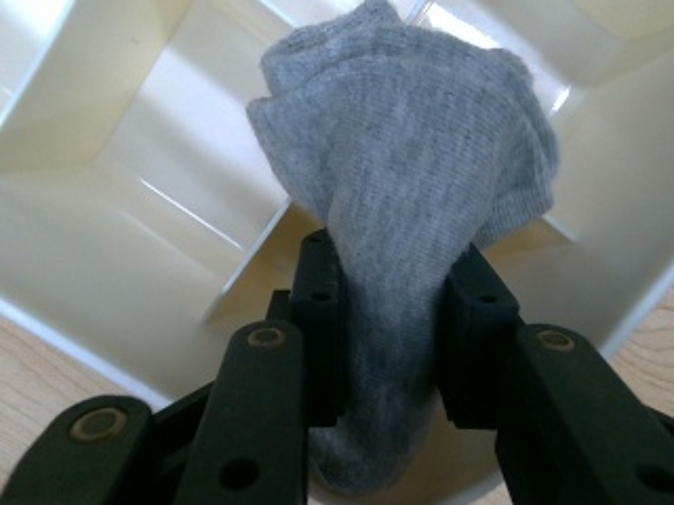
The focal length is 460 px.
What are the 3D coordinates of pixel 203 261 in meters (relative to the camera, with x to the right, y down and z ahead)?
(-0.041, 0.003, 0.140)

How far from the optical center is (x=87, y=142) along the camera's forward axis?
13.0 cm

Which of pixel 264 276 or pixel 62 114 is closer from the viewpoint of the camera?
pixel 62 114

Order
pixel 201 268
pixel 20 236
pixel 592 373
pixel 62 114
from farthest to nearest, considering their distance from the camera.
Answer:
pixel 201 268 → pixel 62 114 → pixel 20 236 → pixel 592 373

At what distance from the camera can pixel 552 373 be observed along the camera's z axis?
63 mm

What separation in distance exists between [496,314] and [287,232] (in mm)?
86

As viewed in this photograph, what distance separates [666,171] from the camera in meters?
0.089

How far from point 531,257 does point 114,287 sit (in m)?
0.094

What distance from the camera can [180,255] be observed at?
0.432ft

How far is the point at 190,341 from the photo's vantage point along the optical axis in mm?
97

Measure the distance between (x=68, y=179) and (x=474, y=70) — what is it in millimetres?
107

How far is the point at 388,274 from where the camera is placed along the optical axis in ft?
0.275

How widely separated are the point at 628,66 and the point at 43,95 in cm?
15.1

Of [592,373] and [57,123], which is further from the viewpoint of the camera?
[57,123]

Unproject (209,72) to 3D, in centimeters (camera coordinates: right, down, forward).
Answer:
(-3.8, -5.4, 13.7)

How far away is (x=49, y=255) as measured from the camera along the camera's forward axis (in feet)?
0.296

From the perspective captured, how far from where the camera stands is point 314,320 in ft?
0.252
